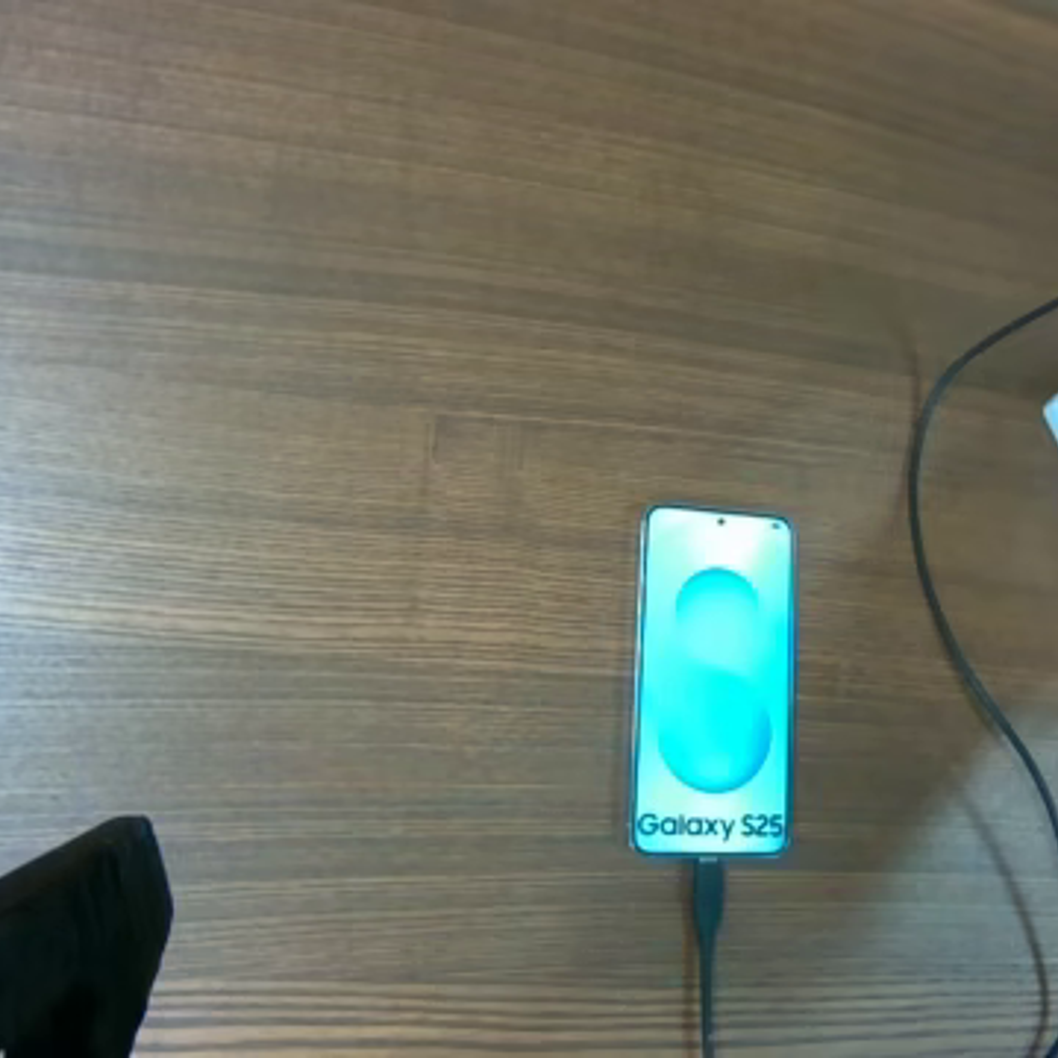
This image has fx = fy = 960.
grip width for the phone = 7 cm.
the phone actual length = 14 cm.
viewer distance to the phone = 41 cm.
